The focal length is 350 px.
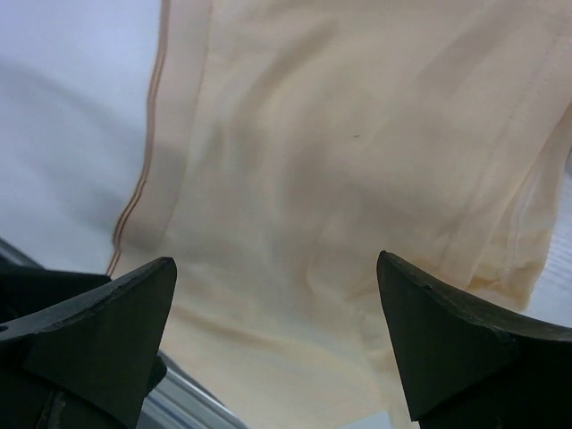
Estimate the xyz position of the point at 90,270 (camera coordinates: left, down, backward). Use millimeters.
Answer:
(190, 51, -338)

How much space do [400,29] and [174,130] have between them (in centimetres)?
14.6

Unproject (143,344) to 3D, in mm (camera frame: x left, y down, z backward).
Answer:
(48, 42, -116)

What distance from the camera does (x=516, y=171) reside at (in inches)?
6.03

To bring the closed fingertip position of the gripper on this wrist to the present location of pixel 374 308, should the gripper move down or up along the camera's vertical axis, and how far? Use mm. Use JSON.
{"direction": "down", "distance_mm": 35}

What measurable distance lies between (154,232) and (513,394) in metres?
0.258

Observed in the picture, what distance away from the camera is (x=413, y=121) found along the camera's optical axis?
163 millimetres

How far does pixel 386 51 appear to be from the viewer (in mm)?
158

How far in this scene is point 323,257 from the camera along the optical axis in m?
0.211

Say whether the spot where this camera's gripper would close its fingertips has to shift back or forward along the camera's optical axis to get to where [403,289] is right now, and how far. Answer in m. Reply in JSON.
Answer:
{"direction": "back", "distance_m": 0.031}

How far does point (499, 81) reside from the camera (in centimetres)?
14.4

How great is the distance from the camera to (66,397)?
7.7cm

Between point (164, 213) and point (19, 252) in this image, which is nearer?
point (164, 213)

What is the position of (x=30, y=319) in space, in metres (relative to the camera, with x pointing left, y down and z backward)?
(0.062, 0.025, -0.084)

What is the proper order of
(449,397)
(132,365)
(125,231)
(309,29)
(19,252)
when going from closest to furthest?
(449,397)
(132,365)
(309,29)
(125,231)
(19,252)

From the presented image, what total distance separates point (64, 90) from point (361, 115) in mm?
227

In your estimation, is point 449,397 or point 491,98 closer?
point 449,397

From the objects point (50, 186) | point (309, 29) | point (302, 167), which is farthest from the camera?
point (50, 186)

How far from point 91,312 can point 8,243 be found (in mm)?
407

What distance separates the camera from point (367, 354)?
22.4cm

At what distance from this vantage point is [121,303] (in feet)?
0.331

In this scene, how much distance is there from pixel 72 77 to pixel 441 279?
0.916 feet

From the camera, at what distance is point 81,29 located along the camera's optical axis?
23.3 centimetres

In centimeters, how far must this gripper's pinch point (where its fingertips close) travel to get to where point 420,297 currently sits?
6.4

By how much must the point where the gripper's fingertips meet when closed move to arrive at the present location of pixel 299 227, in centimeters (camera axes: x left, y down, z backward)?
(-1.2, -1.3, -6.2)

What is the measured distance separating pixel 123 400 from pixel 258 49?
166 mm

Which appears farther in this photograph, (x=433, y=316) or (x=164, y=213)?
(x=164, y=213)
